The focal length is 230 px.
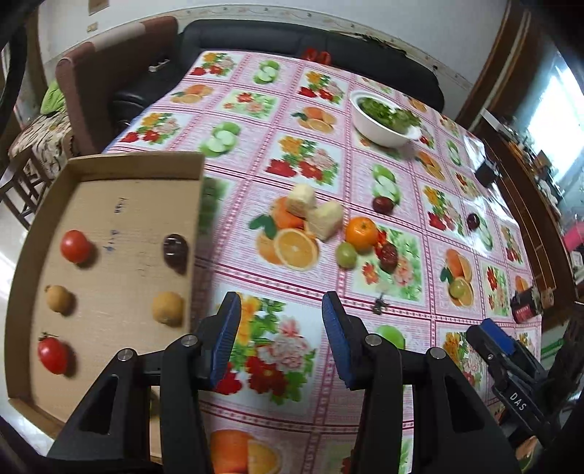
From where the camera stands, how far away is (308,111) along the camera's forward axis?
37.1 cm

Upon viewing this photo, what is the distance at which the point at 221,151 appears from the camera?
28.1 centimetres

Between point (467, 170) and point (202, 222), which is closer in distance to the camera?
point (202, 222)

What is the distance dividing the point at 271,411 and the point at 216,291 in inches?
4.50

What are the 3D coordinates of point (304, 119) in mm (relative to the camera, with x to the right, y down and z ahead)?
(41, -210, 353)

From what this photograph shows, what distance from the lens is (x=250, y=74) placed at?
1.258ft

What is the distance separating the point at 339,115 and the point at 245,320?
1.319 feet

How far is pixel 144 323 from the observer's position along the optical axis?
0.153 metres

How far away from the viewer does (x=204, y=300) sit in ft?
0.598

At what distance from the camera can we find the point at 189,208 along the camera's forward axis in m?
0.223

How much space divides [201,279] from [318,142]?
0.260 m

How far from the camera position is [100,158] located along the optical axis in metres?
0.195

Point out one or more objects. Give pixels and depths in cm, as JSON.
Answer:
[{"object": "shallow brown cardboard tray", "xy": [110, 168], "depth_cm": 20.9}]

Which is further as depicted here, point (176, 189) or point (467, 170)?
point (467, 170)

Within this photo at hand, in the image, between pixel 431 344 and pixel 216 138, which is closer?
pixel 431 344

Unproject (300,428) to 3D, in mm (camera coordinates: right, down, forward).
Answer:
(16, 154, 135)

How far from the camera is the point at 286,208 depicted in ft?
0.805

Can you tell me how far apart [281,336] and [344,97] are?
46.7cm
